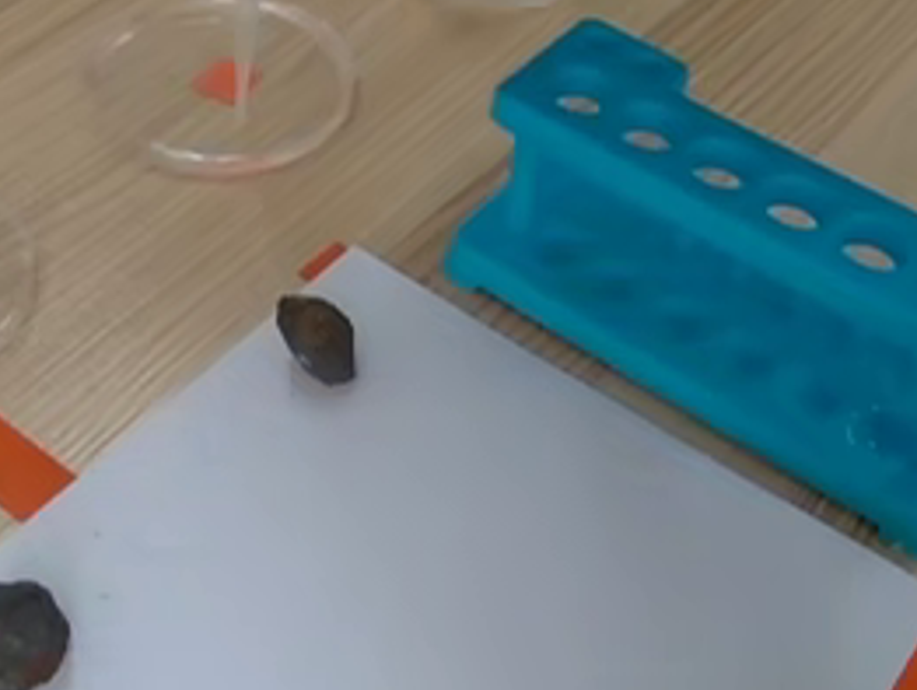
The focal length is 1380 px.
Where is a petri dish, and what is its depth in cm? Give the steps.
Position in the image: (176, 99)
Opposite edges: (105, 127), (348, 46)
Apparent size = √((348 − 105)² + (127 − 46)²) = 256 px
Real size ≈ 9.2 cm
Depth = focal length × real size ÷ apparent size = 1380 × 9.2 ÷ 256 = 49.6 cm
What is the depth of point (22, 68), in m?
0.483
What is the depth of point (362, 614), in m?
0.350
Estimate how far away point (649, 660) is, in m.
0.346
